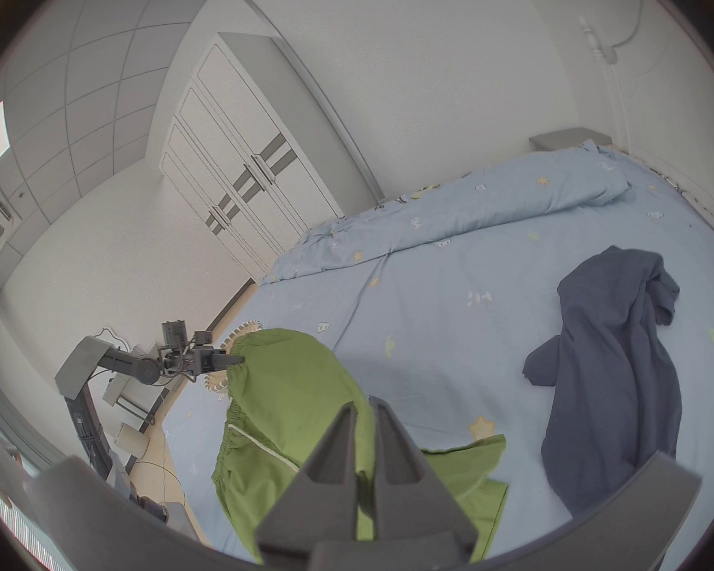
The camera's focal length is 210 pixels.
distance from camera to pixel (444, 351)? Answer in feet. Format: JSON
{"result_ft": 1.1}

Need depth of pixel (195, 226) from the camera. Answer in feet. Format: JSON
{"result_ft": 9.0}

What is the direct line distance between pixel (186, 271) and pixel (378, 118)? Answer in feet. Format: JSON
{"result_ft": 10.5}

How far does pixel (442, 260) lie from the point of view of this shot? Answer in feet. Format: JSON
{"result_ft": 1.7}

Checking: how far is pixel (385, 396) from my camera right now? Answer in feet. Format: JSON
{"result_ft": 1.1}

